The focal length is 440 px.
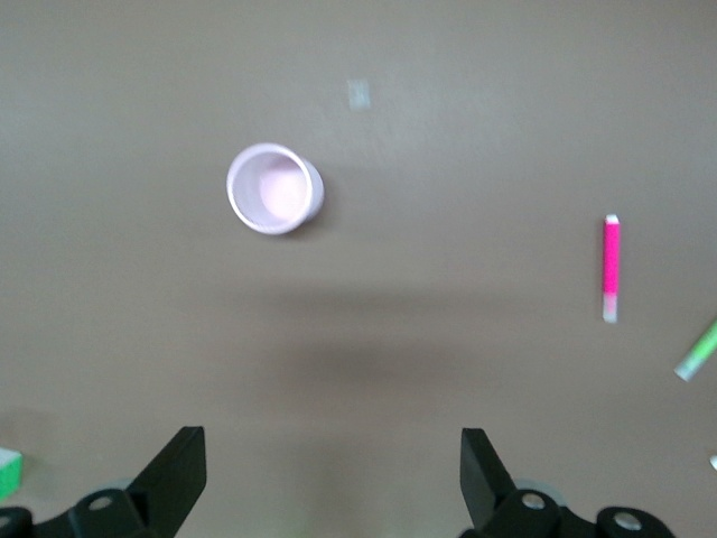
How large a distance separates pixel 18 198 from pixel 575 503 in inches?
33.72

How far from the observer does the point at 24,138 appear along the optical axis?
1.776 ft

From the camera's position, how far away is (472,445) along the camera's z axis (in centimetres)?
13.5

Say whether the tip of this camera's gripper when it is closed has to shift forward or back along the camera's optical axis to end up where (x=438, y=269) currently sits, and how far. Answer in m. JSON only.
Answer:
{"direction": "forward", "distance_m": 0.383}

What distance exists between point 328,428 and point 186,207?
351 mm

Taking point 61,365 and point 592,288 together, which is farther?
point 61,365

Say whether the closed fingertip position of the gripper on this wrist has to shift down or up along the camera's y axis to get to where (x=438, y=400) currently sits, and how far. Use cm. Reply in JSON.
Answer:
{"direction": "down", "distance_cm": 10.9}

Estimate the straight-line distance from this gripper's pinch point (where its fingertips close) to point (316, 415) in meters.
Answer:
0.458

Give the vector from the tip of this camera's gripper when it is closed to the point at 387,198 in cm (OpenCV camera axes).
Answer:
(4.1, -15.4, 36.8)

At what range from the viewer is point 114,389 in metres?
0.609

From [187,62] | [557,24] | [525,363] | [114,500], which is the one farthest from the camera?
[525,363]

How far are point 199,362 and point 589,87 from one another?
596 millimetres

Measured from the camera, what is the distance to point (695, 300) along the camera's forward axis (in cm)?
53.8

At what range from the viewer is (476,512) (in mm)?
128

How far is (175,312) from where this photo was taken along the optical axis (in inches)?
22.80

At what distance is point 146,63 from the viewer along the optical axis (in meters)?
0.514

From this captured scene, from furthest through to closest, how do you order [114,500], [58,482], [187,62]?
[58,482] > [187,62] > [114,500]

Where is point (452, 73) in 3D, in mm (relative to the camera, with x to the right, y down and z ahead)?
(104, -231, 498)

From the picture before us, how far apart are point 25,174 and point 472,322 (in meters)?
0.604

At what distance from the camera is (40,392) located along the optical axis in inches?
24.27

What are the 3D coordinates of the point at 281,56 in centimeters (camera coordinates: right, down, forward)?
(-9.4, -25.4, 50.5)

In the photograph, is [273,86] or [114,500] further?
[273,86]

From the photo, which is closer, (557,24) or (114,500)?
(114,500)

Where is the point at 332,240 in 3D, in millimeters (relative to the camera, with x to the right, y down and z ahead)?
(-37, -42, 547)

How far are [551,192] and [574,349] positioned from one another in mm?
205

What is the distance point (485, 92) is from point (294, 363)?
1.360 feet

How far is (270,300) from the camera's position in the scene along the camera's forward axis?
0.568m
